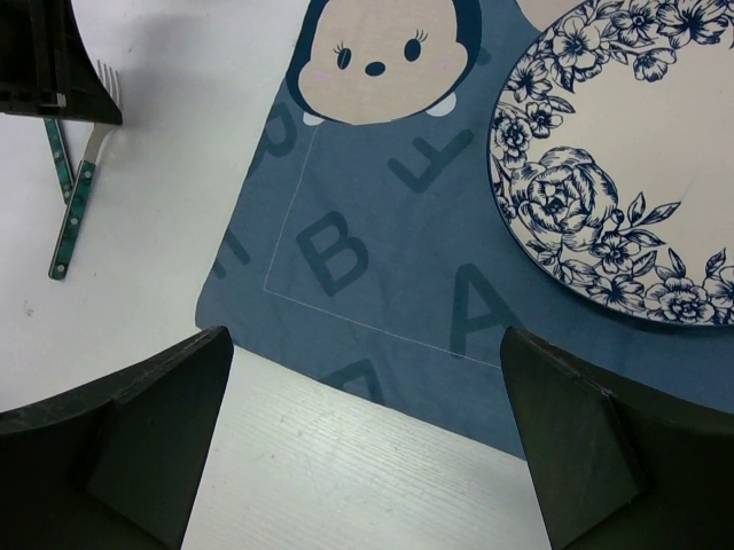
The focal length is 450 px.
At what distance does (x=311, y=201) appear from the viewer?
346 mm

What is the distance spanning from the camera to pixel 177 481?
0.108 metres

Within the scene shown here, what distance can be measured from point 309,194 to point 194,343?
23.7 cm

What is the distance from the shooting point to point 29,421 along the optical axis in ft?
0.236

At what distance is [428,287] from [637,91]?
17.9cm

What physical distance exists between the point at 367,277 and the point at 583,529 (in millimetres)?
237

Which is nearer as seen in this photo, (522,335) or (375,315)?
(522,335)

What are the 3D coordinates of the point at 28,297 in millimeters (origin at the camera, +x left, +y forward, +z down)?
(324, 432, 23)

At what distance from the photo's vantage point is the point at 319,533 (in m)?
0.303

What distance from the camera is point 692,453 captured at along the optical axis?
61 millimetres

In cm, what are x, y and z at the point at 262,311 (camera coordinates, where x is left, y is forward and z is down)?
(7.7, 34.4, 2.9)

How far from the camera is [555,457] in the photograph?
10.6 cm

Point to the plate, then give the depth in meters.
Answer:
(608, 172), 0.275 meters

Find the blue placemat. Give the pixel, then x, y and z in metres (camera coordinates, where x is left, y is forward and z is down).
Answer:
(379,252), at (-0.011, 0.321, -0.015)

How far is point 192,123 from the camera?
401 millimetres

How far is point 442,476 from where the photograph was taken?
28.4cm

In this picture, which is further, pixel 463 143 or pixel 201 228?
pixel 201 228

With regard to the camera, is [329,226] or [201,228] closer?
[329,226]

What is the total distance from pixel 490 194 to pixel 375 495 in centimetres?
21.3
